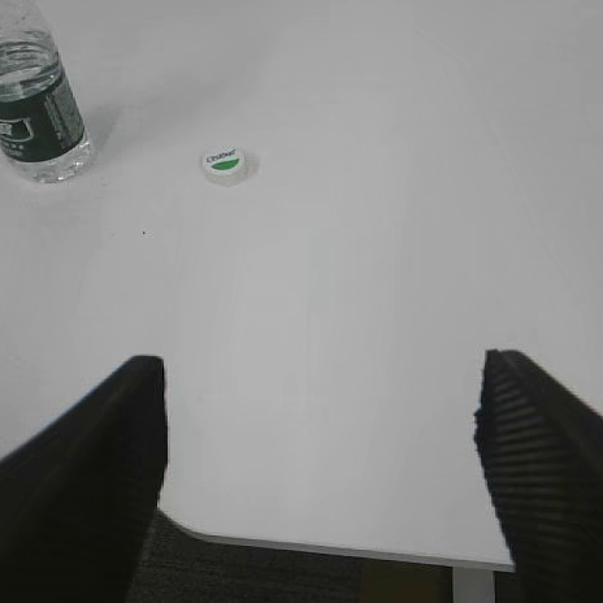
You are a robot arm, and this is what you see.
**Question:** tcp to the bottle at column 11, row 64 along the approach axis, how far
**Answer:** roughly 12.1 in

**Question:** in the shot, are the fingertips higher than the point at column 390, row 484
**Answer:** yes

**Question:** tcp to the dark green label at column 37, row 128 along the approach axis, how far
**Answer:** roughly 12.7 in

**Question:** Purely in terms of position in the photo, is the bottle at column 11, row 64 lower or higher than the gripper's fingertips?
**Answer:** higher

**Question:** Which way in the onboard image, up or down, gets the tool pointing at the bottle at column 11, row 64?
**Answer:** up

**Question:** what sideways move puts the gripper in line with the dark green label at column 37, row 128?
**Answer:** 7.2 in to the left

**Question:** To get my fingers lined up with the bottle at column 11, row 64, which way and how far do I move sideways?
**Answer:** 7.2 in to the left

